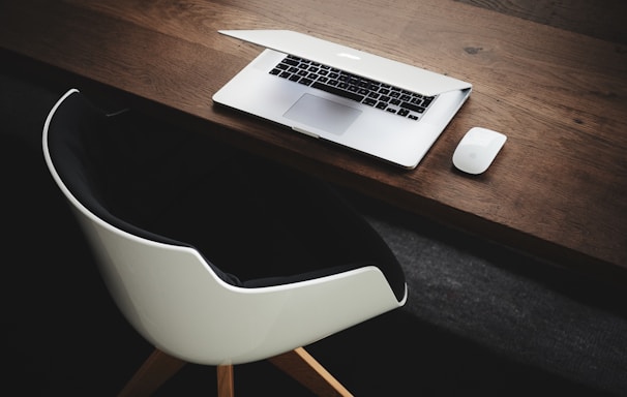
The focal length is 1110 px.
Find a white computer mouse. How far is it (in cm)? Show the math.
Location: (478, 150)
Endpoints: (457, 168), (500, 132)
Size in pixels = sqrt((500 - 457)**2 + (168 - 132)**2) = 56 px
Physical size ~ 8.2 cm
Depth = focal length * physical size / size in pixels = 1110 * 8.2 / 56 = 162.5 cm
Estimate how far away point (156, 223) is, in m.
1.861
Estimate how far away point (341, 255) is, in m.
1.781
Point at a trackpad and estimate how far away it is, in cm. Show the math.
Location: (322, 114)
Endpoints: (290, 108), (356, 118)
Size in pixels = sqrt((356 - 290)**2 + (118 - 108)**2) = 67 px
Physical size ~ 10.4 cm
Depth = focal length * physical size / size in pixels = 1110 * 10.4 / 67 = 172.3 cm
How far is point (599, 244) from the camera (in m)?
1.555
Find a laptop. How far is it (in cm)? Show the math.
Location: (344, 94)
Endpoints: (219, 32), (449, 121)
Size in pixels = sqrt((449 - 219)**2 + (121 - 32)**2) = 247 px
Physical size ~ 38.4 cm
Depth = focal length * physical size / size in pixels = 1110 * 38.4 / 247 = 172.6 cm
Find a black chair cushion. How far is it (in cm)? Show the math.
Location: (210, 199)
Endpoints: (49, 136), (402, 276)
Size in pixels = sqrt((402 - 49)**2 + (276 - 136)**2) = 380 px
Physical size ~ 62.9 cm
Depth = focal length * physical size / size in pixels = 1110 * 62.9 / 380 = 183.7 cm
